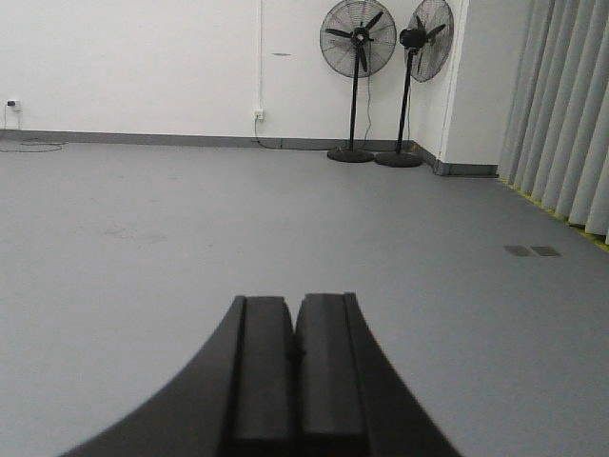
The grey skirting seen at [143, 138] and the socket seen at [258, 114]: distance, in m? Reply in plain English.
The distance separating the grey skirting seen at [143, 138] and the socket seen at [258, 114] is roughly 1.02 m.
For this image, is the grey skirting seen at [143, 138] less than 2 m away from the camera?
Nope
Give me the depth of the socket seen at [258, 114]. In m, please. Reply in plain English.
The z-distance from the camera to the socket seen at [258, 114] is 4.00 m.
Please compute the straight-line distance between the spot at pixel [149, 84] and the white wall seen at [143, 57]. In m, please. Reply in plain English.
Between the spot at pixel [149, 84] and the white wall seen at [143, 57], the distance is 0.21 m.
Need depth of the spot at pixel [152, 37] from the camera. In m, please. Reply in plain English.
The z-distance from the camera to the spot at pixel [152, 37] is 3.80 m.
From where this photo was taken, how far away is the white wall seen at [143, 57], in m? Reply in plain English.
Measured from the camera, the white wall seen at [143, 57] is 3.85 m away.
